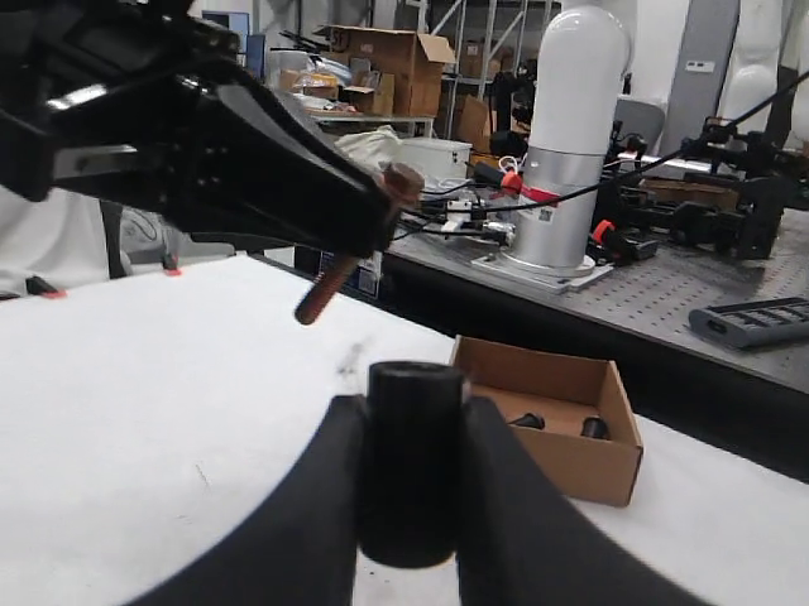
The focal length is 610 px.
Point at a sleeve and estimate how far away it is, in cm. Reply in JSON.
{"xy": [411, 480], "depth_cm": 10.7}
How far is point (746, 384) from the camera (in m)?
0.601
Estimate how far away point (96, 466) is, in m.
0.422
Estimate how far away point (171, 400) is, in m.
0.510
